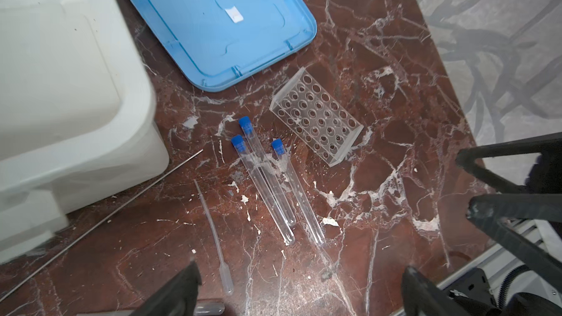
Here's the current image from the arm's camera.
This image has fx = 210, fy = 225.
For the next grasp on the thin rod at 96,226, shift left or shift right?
left
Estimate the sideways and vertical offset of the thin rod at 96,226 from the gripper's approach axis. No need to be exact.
221 millimeters left, 77 millimeters down
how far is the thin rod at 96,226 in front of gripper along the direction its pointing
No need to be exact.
118 millimeters
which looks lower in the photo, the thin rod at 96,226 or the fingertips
the fingertips
